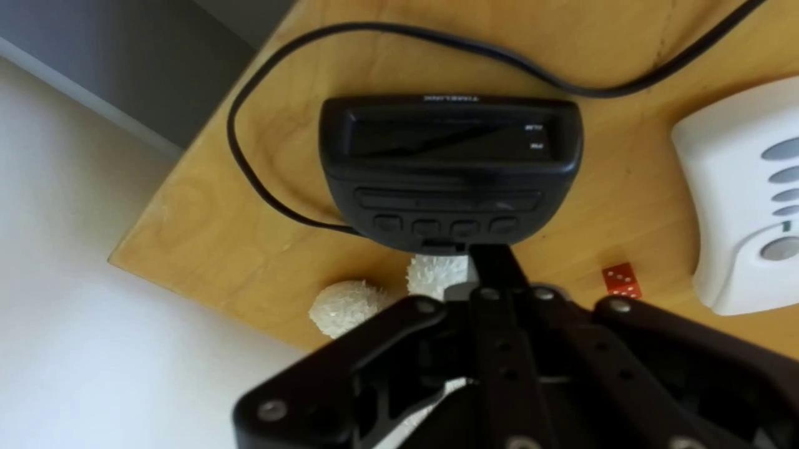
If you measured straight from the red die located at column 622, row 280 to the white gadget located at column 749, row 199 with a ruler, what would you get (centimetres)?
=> Between the red die located at column 622, row 280 and the white gadget located at column 749, row 199, the distance is 8.7 centimetres.
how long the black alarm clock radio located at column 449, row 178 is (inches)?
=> The length of the black alarm clock radio located at column 449, row 178 is about 3.6 inches.
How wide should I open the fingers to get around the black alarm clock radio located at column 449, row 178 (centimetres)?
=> Measured across, the black alarm clock radio located at column 449, row 178 comes to 6.4 centimetres.
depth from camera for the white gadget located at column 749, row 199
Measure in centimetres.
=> From where the picture was taken, the white gadget located at column 749, row 199 is about 17.6 centimetres away.
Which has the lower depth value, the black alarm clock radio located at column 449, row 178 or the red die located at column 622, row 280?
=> Of the black alarm clock radio located at column 449, row 178 and the red die located at column 622, row 280, the camera is closer to the black alarm clock radio.
